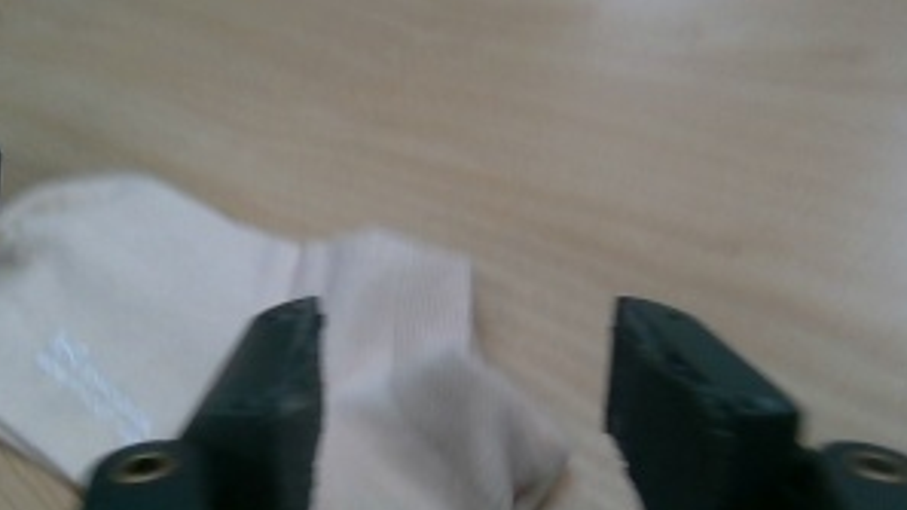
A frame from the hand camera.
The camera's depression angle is 45 degrees.
